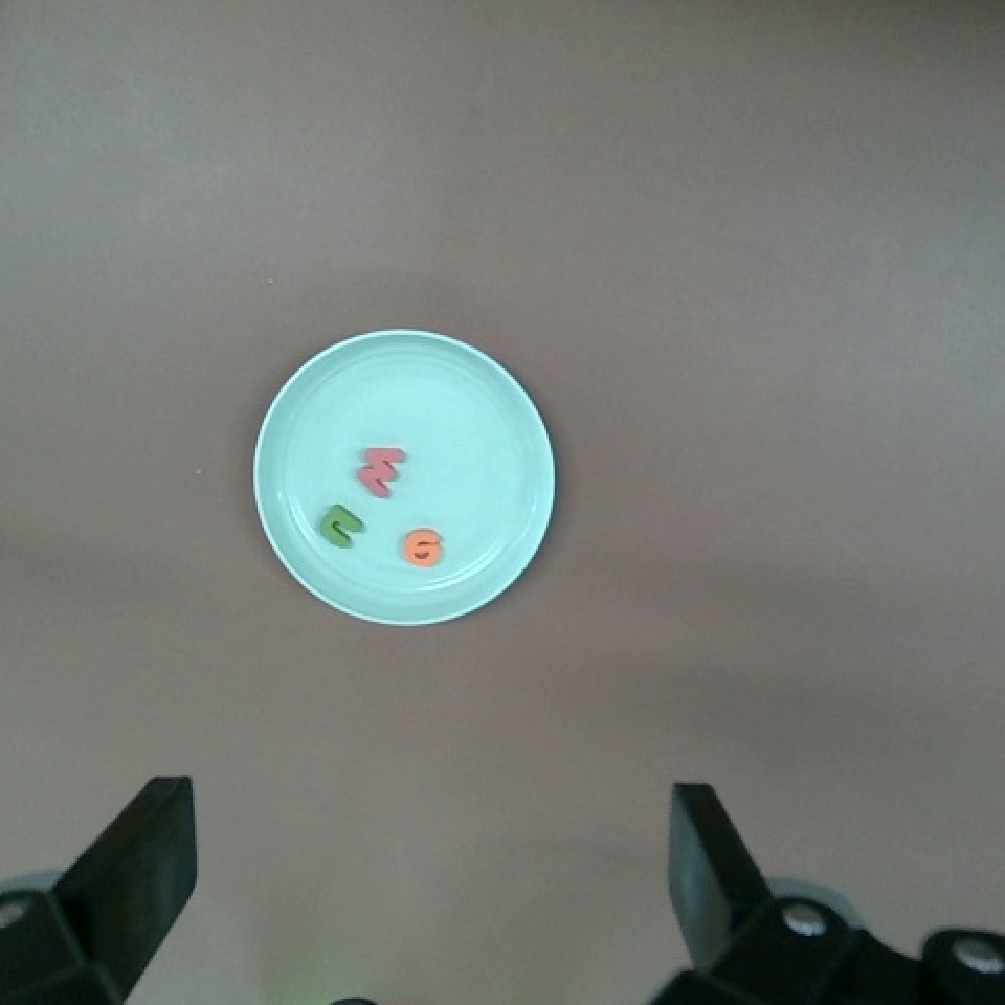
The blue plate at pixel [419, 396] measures 19.9 cm across.
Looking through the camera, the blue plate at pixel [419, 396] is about 54.2 cm away.
